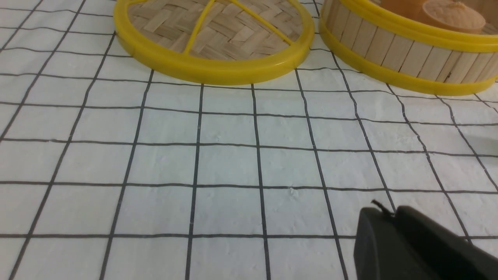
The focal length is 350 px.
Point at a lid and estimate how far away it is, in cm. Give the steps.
Location: (234, 37)
Endpoints: (137, 30), (302, 30)
Span in pixels = 302 - 137 = 165 px
Actual span ≈ 17.7 cm
Distance from the camera = focal length * actual span / span in pixels = 350 * 17.7 / 165 = 37.5 cm
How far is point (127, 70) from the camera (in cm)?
34.6
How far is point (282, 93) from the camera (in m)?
0.348
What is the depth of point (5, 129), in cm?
27.7
